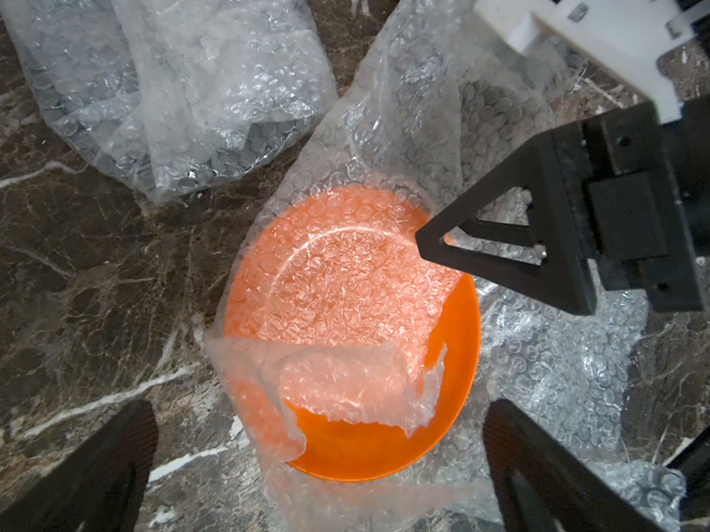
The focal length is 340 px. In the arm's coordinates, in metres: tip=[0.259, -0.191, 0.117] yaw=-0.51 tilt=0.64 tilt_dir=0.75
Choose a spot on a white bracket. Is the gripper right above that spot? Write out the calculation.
White bracket: pixel (602, 15)
Where the gripper would land: (279, 351)
Error right in the image ≈ 0.109 m
Error up in the image ≈ 0.129 m
Image right, in the arm's axes = (cos(yaw), sin(yaw)) = (cos(-0.51), sin(-0.51)) = (0.873, -0.488)
Image up, in the arm's axes = (-sin(yaw), cos(yaw)) = (0.488, 0.873)
Move = error right · image right + error up · image up = 0.109 · (0.873, -0.488) + 0.129 · (0.488, 0.873) = (0.158, 0.059) m
Target = tip + move = (0.259, -0.191) + (0.158, 0.059) = (0.417, -0.132) m
Distance to move = √(0.158² + 0.059²) = 0.169 m
Lined up (within 0.02 m)? 0.169 ≥ 0.02, so no
